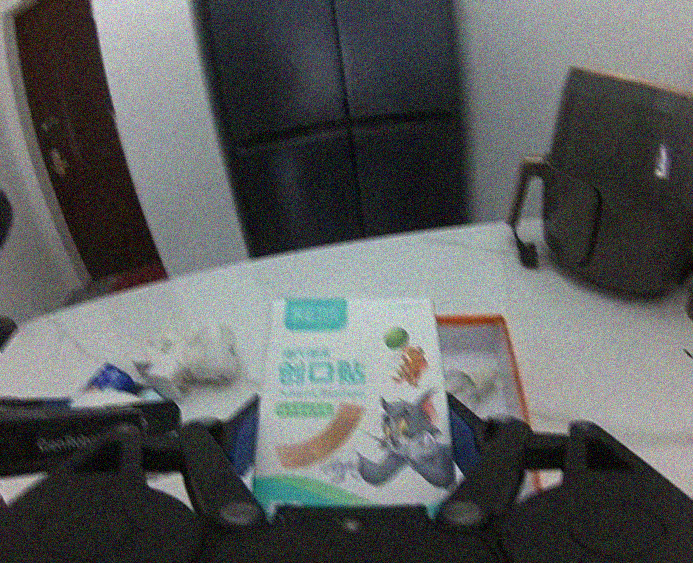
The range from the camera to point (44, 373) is 45.5 cm.
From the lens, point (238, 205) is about 132.2 cm away.
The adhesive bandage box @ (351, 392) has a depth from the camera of 11.7 cm.
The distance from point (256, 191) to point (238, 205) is 8.6 cm.
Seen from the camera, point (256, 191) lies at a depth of 130.3 cm.
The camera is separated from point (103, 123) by 175.7 cm.
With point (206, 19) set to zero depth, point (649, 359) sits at -67.7 cm.
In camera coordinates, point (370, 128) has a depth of 124.1 cm.
